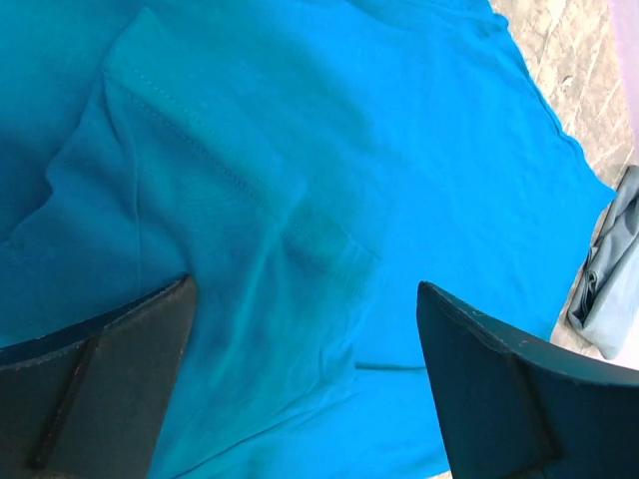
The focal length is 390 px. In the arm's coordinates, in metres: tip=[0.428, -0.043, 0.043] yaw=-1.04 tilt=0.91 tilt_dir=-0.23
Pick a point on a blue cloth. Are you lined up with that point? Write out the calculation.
Blue cloth: pixel (316, 157)
Where the gripper would land if lowered vertically: (259, 268)
Offset right in the image: about 0.031 m
Offset up in the image: about 0.047 m
Image right, in the arm's axes = (cos(yaw), sin(yaw)) = (cos(-1.04), sin(-1.04)) = (0.506, -0.862)
Image up, in the arm's axes = (-sin(yaw), cos(yaw)) = (0.862, 0.506)
Move = offset right * image right + offset up * image up = 0.031 * (0.506, -0.862) + 0.047 * (0.862, 0.506) = (0.056, -0.003) m
Goal = tip + move = (0.428, -0.043) + (0.056, -0.003) = (0.484, -0.046) m
Distance to move = sqrt(0.056^2 + (-0.003)^2) = 0.056 m
Lined up (within 0.02 m)? 0.056 >= 0.02, so no
